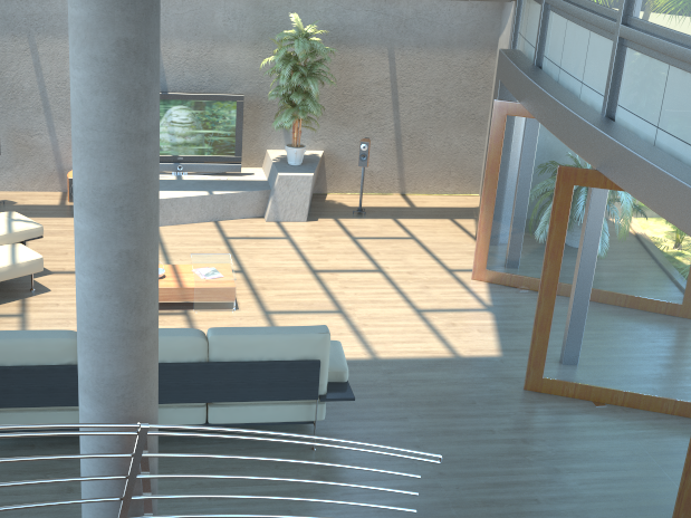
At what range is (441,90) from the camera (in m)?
13.3

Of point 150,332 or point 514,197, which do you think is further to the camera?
point 514,197

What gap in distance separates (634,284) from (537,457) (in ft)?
5.35

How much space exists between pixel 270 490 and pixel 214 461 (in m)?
0.53

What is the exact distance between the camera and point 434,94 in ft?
43.5

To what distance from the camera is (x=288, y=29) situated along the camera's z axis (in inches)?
495

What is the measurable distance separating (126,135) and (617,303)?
16.8 feet

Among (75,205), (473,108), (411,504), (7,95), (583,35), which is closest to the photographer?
(75,205)

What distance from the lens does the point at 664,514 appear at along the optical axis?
22.8 feet

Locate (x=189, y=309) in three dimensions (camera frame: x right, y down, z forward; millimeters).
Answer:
(-1515, 492, 9524)

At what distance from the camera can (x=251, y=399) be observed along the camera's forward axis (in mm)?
7088

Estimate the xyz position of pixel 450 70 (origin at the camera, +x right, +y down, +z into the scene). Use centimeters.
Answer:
(138, -249, 1319)

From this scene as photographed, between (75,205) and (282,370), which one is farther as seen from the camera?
(282,370)

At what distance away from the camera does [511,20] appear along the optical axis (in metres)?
12.4

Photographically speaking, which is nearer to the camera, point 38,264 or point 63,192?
point 38,264

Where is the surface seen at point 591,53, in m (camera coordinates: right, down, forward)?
(2.14, -1.80, 8.78)

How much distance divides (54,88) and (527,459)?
781cm

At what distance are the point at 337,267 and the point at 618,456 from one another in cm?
418

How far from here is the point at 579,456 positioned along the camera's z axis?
24.9ft

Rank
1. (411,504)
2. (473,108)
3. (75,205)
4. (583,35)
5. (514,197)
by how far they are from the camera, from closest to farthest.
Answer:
(75,205) → (411,504) → (583,35) → (514,197) → (473,108)

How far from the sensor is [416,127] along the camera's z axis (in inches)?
527

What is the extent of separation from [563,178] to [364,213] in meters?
5.13

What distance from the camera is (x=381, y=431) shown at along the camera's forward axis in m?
7.68
